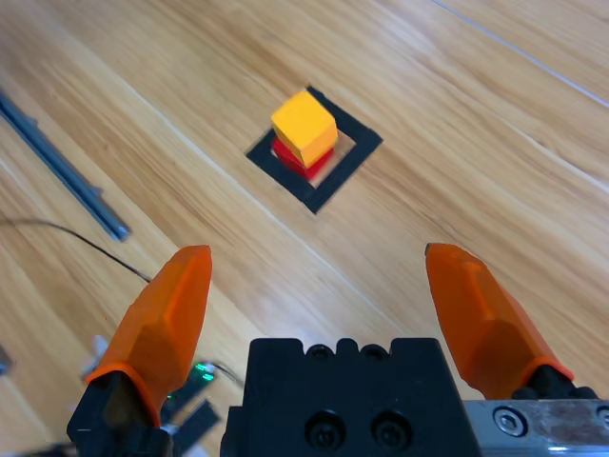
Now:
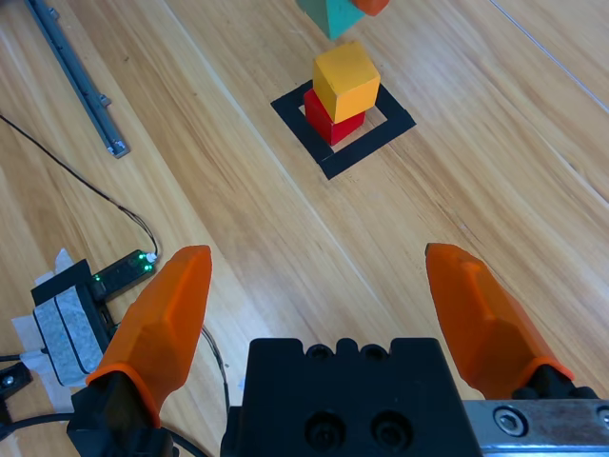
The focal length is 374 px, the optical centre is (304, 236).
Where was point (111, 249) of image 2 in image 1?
hidden
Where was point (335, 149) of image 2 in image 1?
[314, 184]
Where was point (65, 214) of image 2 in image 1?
[91, 304]
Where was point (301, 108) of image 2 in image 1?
[273, 153]
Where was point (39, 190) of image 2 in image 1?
[63, 288]
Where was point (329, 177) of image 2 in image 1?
[315, 212]
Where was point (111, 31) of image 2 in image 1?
[85, 123]
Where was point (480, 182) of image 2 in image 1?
[455, 181]
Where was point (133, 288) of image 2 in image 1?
hidden
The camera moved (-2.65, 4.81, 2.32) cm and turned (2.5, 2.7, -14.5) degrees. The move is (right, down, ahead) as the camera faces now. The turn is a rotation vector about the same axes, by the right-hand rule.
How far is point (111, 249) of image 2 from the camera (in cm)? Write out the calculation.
In image 1: hidden, so can't triangulate
Depth by eye ≈ 34.3 cm
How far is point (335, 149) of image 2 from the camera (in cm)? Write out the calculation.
In image 1: (314, 184)
Lens distortion: small
With the camera's turn undone = (314, 184) rotated by (-2.5, -2.7, 14.5) degrees = (307, 202)
Disparity in y = 202 - 149 = 53 px
Pixels from centre = 202 - 236 = -34 px
Depth = (focal length * move down - pixels from centre * move ahead) / disparity = (374 * 4.81 - (-34) * 2.32) / 53 = (1798.94 - (-78.88)) / 53 = 1877.82 / 53 = 35.4 cm
